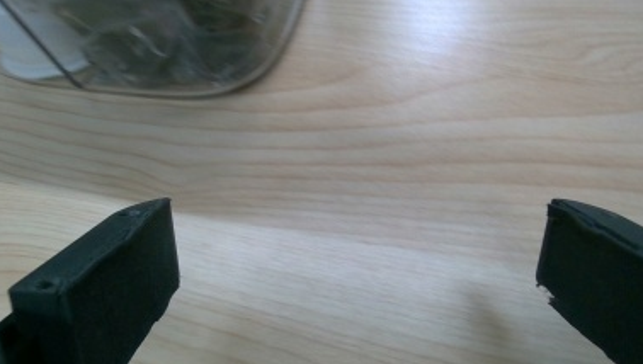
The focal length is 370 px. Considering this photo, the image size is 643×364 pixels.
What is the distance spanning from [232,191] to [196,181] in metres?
0.015

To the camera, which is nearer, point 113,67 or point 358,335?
point 358,335

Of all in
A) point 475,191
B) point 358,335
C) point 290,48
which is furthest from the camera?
point 290,48

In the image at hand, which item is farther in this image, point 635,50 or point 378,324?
point 635,50

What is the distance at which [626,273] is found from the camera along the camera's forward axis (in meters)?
0.064

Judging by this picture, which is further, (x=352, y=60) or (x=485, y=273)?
(x=352, y=60)

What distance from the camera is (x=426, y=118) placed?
14.9 cm

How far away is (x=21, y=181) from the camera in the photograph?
0.147 meters

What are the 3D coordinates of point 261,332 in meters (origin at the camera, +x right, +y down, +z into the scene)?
(-0.018, 0.046, 0.112)

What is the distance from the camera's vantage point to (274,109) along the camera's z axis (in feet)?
0.516

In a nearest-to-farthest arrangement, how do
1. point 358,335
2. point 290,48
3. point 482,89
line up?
point 358,335
point 482,89
point 290,48

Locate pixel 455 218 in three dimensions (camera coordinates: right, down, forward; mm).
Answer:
(46, 13, 126)

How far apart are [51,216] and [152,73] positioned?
0.068 m

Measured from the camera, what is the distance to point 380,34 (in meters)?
0.178

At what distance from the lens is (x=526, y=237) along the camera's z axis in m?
0.121

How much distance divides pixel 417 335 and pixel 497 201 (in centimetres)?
5.5

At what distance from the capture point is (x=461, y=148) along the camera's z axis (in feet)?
0.462

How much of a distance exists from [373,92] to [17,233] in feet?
0.481

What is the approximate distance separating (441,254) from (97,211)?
12.4cm

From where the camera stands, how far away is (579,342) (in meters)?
0.104

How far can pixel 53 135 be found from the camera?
15.9 cm

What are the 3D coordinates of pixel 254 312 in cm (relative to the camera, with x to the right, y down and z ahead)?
(-2.1, 4.1, 11.5)

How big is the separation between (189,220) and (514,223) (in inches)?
4.46
